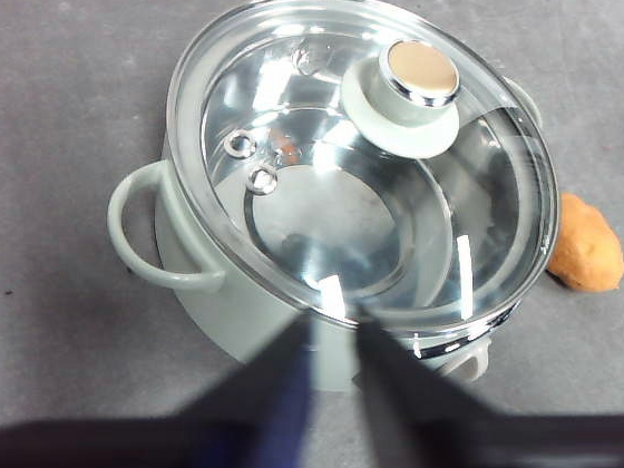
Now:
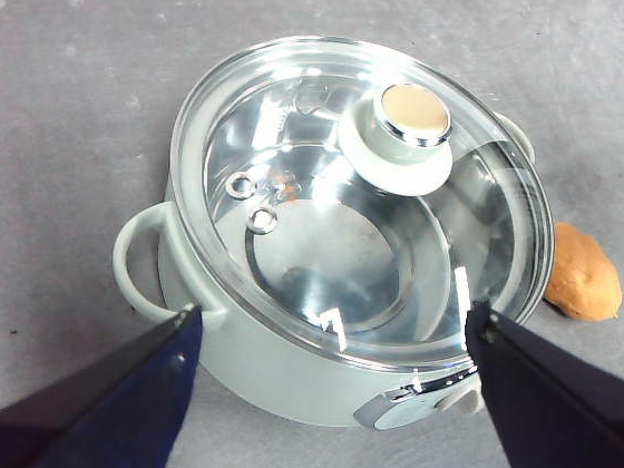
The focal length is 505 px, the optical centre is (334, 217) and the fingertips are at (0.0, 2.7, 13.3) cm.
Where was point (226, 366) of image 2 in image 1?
[225, 329]
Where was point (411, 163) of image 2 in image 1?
[417, 124]
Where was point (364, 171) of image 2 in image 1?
[368, 132]
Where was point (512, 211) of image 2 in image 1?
[518, 179]
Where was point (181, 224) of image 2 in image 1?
[178, 184]
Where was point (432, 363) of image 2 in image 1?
[433, 329]
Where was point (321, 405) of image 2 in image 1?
[321, 369]
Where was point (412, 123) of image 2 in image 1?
[419, 81]
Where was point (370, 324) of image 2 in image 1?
[371, 290]
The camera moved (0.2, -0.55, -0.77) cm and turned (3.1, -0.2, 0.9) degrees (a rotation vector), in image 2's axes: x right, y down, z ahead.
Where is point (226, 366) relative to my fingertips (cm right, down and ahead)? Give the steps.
In image 1: (225, 329)
Lens distortion: small
Corrected for the turn = (225, 329) rotated by (-3.1, 0.2, -0.9) degrees = (227, 360)
Parallax in y = 360 − 366 = -6 px, too small to triangulate
Estimated depth ≈ 29.5 cm
Right of the camera = (x − centre x) × depth ÷ focal length = (226 − 334) × 29.5 ÷ 505 = -6.3 cm
Down from the camera = (y − centre y) × depth ÷ focal length = (366 − 217) × 29.5 ÷ 505 = 8.7 cm
From the fingertips = (right, down, depth) − fingertips = (-6.3, 8.7, 29.5) − (0.0, 2.7, 13.3) = (-6.3, 6.0, 16.2) cm
Is that point where the fingertips would close? no
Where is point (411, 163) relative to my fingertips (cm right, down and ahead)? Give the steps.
In image 1: (417, 124)
Lens distortion: small
Corrected for the turn = (417, 124) rotated by (-3.1, 0.2, -0.9) degrees = (417, 151)
Parallax in y = 151 − 163 = -12 px
Pixels from centre = 151 − 217 = -66 px
Depth = (focal length × move down − pixels from centre × move ahead) ÷ parallax = (505 × (-0.55) − (-66) × (-0.77)) ÷ (-12) = (-277.75 − 50.82) ÷ (-12) = -328.57 ÷ (-12) = 27.4 cm
Right of the camera = (x − centre x) × depth ÷ focal length = (411 − 334) × 27.4 ÷ 505 = 4.2 cm
Down from the camera = (y − centre y) × depth ÷ focal length = (163 − 217) × 27.4 ÷ 505 = -2.9 cm
From the fingertips = (right, down, depth) − fingertips = (4.2, -2.9, 27.4) − (0.0, 2.7, 13.3) = (4.2, -5.6, 14.1) cm
Is that point where the fingertips would close? no
